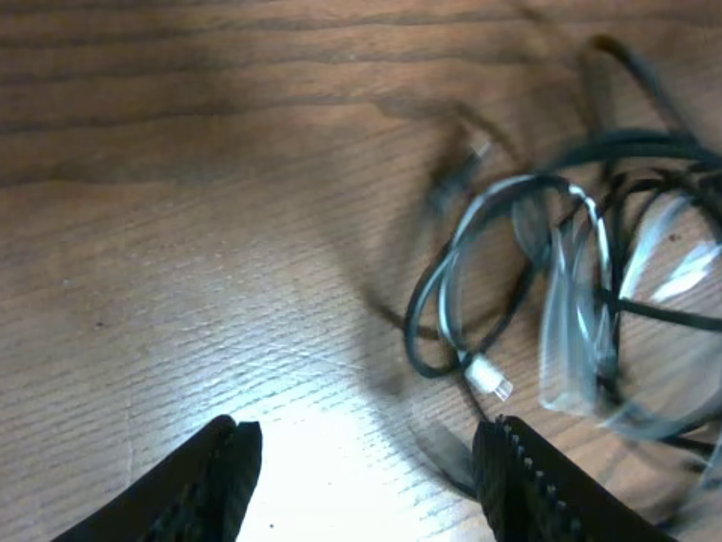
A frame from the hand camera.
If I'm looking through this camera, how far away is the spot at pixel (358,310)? Somewhere near 19.2 centimetres.
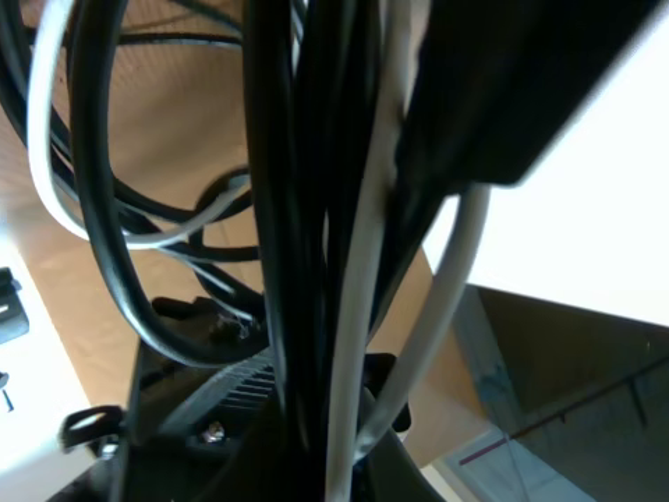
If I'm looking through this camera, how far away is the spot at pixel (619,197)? Somewhere near 46.9 centimetres.
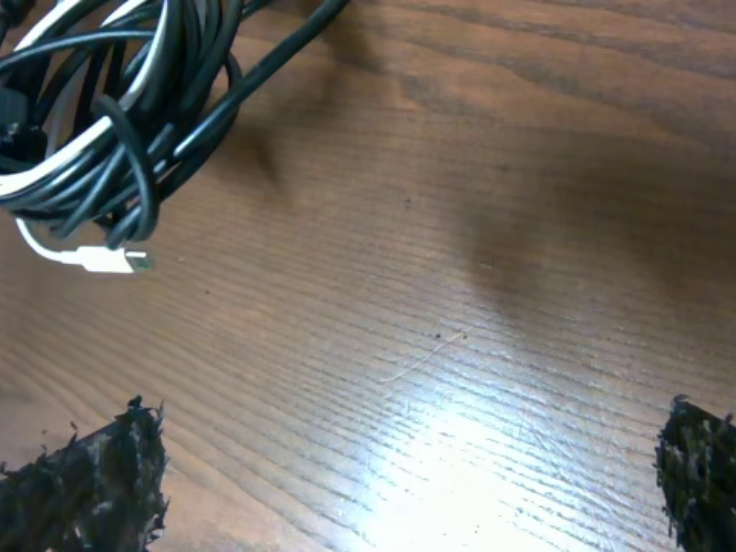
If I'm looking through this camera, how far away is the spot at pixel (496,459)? Somewhere near 17.3 centimetres.
